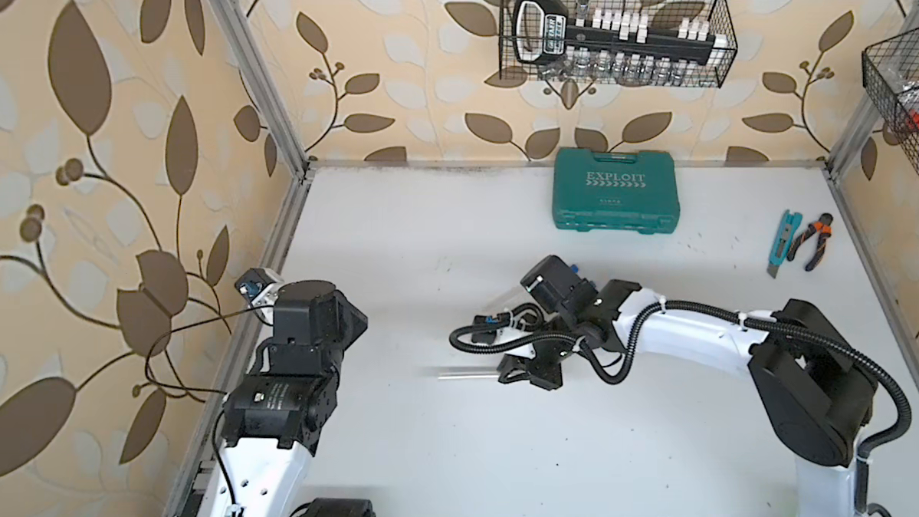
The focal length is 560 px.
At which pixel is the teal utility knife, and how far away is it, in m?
(782, 236), 1.095 m
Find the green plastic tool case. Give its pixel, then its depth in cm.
(636, 189), 112.5 cm
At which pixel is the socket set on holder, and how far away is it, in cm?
(542, 22), 84.7 cm
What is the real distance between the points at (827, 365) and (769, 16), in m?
0.683
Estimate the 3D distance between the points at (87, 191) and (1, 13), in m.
0.210
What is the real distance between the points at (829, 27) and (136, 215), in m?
1.160
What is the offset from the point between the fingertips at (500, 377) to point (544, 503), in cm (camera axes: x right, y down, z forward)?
6.5, 16.7, -4.8
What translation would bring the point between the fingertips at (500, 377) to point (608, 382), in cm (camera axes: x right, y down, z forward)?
13.3, -5.8, -22.9
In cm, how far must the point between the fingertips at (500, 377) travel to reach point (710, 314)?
39.2
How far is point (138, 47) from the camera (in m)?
0.785
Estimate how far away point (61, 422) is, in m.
0.661
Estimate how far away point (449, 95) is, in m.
1.126
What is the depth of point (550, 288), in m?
0.726
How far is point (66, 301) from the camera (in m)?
0.664
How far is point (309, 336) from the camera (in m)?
0.548
